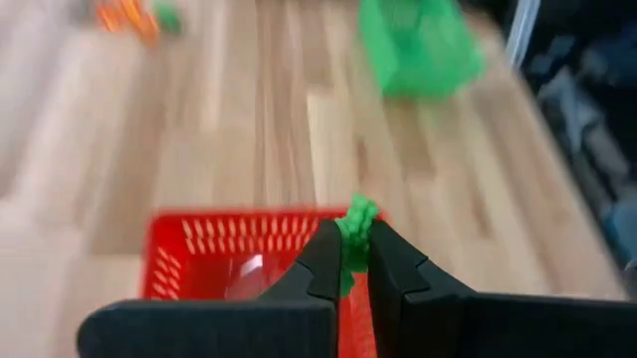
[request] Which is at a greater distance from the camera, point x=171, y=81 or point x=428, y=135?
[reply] point x=428, y=135
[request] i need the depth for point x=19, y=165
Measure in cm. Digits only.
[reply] 23.6
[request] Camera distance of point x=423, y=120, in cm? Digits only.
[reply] 36.6
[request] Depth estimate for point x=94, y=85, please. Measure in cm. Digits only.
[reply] 28.2
